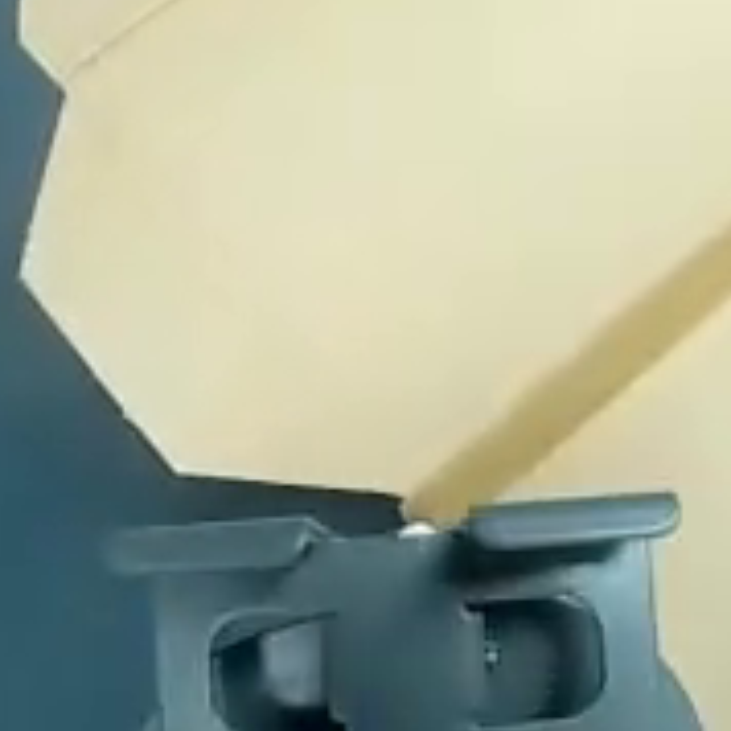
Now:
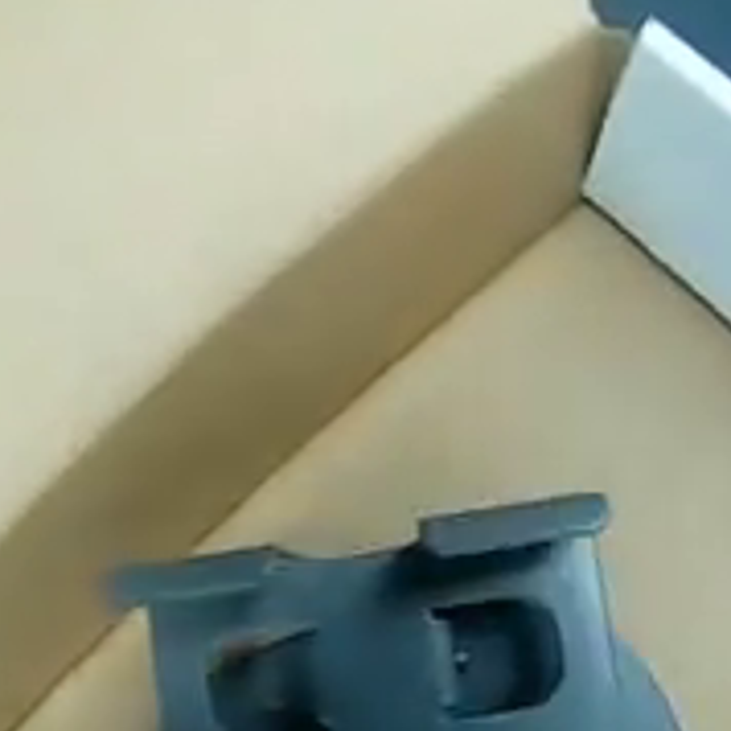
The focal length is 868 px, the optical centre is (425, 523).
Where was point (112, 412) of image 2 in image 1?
[730, 227]
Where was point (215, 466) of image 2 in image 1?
out of view
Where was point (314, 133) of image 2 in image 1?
out of view
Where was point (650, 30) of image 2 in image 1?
out of view
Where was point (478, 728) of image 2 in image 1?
moved
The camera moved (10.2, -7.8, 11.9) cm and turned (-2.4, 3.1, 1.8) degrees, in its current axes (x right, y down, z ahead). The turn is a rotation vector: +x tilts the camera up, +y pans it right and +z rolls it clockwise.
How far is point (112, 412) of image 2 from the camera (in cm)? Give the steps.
Match in image 1: (730, 227)
Lens distortion: too large to triangulate
Depth: about 9.2 cm
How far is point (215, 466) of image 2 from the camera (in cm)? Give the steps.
Match in image 1: out of view, so can't triangulate
Depth: about 11.6 cm
